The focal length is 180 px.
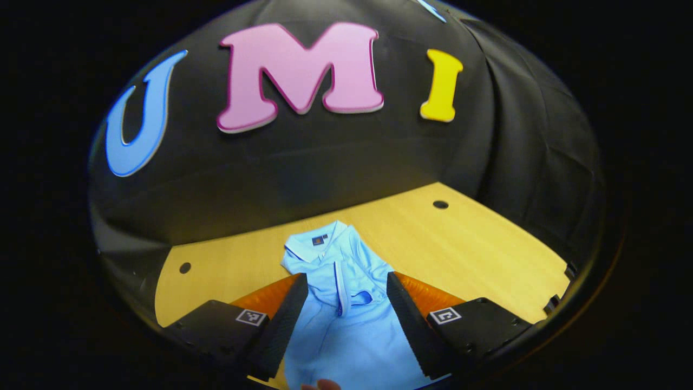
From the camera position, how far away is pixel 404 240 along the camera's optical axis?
39.6cm

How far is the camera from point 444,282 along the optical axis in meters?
0.266

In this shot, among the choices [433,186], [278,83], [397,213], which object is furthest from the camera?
[433,186]

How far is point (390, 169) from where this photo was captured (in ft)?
1.572

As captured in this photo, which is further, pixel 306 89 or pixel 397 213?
pixel 397 213

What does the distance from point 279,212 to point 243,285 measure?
245 millimetres

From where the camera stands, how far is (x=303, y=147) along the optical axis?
1.139 feet

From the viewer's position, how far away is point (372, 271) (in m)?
0.322

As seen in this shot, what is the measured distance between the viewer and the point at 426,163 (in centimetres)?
52.7

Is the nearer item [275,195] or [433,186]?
[275,195]

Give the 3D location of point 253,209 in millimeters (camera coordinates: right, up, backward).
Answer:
(-242, -33, -413)

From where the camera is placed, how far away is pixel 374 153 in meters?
0.422

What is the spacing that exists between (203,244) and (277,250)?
297 mm

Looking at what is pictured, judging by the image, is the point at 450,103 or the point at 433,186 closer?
the point at 450,103

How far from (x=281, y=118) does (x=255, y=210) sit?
0.272 metres

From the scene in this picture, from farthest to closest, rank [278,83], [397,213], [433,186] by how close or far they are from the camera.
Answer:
[433,186] → [397,213] → [278,83]

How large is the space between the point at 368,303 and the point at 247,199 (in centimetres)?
37.2

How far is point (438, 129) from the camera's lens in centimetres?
44.6

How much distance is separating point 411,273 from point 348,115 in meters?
0.400

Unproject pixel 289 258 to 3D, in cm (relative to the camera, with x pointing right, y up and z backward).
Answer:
(-13.3, -16.0, -37.5)

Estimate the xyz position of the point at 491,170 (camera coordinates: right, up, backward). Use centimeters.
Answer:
(68.2, 14.8, -58.7)

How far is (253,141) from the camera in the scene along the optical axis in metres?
0.292

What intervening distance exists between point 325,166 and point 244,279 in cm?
36.3
